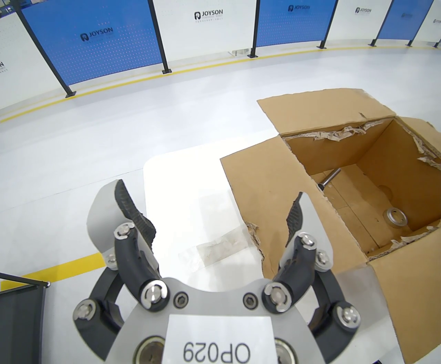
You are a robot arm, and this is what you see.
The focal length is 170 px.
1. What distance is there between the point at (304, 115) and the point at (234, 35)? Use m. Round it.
2.85 meters
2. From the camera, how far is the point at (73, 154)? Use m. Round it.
1.46 meters
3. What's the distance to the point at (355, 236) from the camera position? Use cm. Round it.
34 centimeters
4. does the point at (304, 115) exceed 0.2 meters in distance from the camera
Yes
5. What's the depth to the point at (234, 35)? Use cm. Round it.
230 centimeters
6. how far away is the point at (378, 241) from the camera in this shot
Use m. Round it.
0.33 meters
